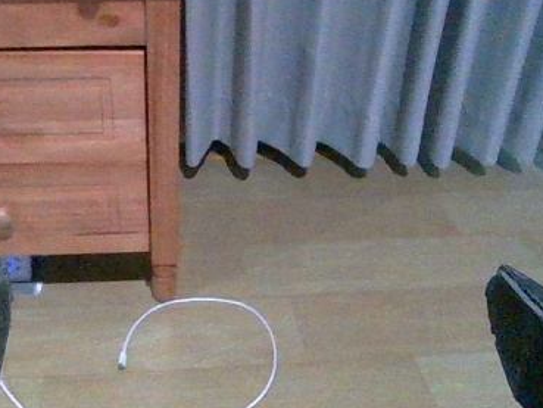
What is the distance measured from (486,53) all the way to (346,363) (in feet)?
1.988

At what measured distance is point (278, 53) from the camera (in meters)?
1.024

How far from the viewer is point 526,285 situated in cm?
9.9

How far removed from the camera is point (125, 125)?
69.0 centimetres

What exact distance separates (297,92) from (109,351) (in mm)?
540

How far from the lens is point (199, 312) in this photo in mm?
888

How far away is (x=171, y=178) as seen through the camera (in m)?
0.749

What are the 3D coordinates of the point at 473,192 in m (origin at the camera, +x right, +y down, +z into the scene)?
(0.395, -0.026, 1.217)

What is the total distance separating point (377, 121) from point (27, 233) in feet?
2.102

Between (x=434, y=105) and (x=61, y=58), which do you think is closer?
(x=61, y=58)

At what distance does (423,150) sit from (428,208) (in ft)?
0.431

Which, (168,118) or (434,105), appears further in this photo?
(434,105)

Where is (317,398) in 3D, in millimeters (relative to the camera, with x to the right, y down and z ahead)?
(56, 250, 793)

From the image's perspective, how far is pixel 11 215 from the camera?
0.726 meters

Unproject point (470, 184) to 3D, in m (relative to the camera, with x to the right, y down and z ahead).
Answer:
(0.395, -0.041, 1.236)

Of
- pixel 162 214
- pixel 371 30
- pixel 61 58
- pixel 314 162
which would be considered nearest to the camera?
pixel 61 58

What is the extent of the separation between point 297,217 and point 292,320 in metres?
0.254

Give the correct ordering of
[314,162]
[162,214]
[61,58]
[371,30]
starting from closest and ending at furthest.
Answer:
[61,58]
[162,214]
[371,30]
[314,162]

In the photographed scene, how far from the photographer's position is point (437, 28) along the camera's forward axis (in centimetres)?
102.5

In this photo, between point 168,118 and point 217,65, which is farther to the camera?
point 217,65

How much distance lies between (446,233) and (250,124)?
15.81 inches

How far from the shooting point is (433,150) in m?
1.184

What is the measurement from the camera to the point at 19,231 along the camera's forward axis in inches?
29.30
